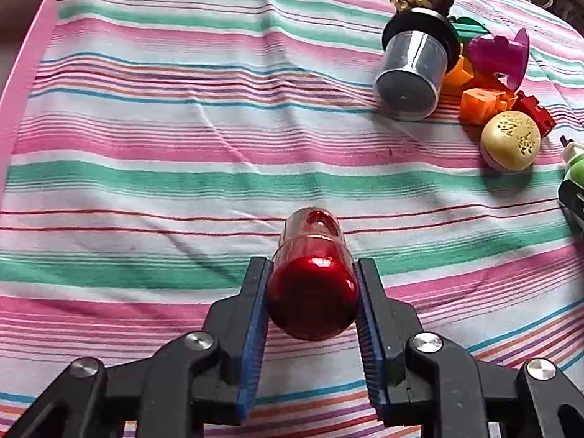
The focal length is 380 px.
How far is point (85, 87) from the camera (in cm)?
17.7
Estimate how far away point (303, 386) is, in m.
0.125
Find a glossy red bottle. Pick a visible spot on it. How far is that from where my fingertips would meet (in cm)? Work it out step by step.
Where the fingertips would meet: at (308, 268), depth ≈ 13.1 cm
Glossy red bottle: at (312, 281), depth ≈ 9.5 cm
Ahead = object depth - fingertip depth = 9.5 - 13.1 = -3.6 cm
Right of the fingertips ≈ 0.1 cm
Down from the fingertips ≈ -0.6 cm
Total distance = √(ahead² + right² + down²) = √((-3.6)² + 0.1² + (-0.6)²) = 3.7 cm
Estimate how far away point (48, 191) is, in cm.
13.9
